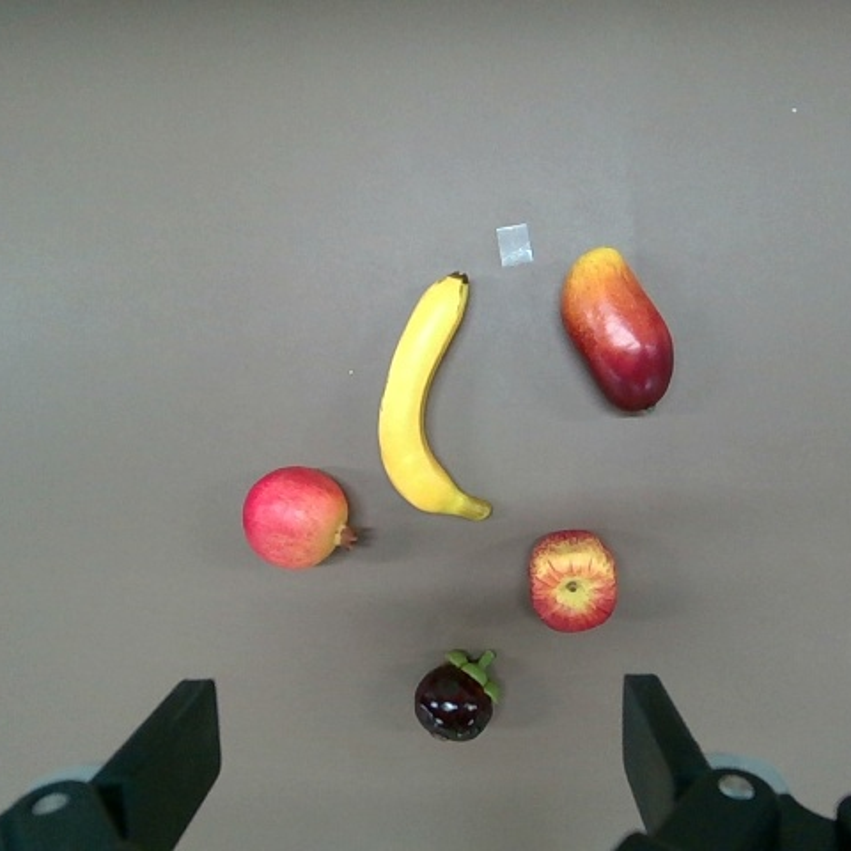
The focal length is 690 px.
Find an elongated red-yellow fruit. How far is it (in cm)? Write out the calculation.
Location: (610, 318)
Endpoints: (577, 259), (658, 401)
Size in the image = sqrt((658 - 577)^2 + (401 - 259)^2) = 163 px
Actual size ≈ 11.7 cm
Depth = focal length * actual size / size in the image = 690 * 11.7 / 163 = 49.5 cm
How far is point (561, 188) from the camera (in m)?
0.523
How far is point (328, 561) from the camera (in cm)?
56.6
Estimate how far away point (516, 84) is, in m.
0.518
